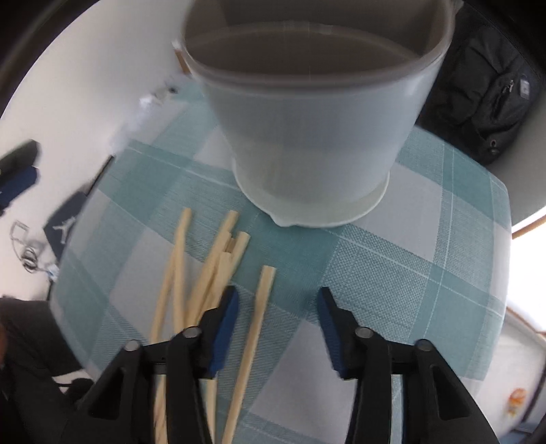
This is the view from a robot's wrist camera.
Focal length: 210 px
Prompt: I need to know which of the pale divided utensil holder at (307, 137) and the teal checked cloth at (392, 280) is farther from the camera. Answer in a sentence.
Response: The teal checked cloth sits farther back.

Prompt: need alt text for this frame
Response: A black gripper reaches toward thin wooden sticks on a checked surface beside a white container.

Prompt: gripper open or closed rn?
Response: It's open, with a gap between the black fingers.

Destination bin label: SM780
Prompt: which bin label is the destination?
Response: SM780

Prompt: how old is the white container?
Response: can't tell from a photo

